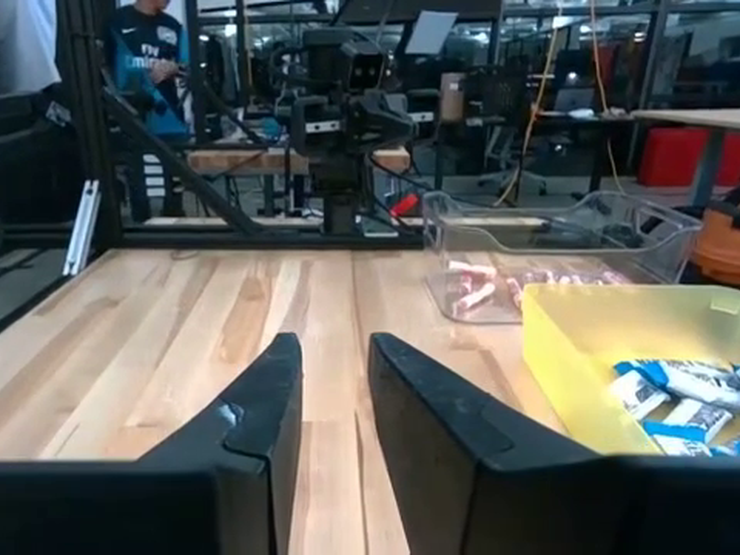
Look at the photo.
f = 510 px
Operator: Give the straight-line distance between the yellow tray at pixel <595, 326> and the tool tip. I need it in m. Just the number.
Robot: 0.428
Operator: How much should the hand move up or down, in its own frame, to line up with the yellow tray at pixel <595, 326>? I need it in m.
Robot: 0.146 down
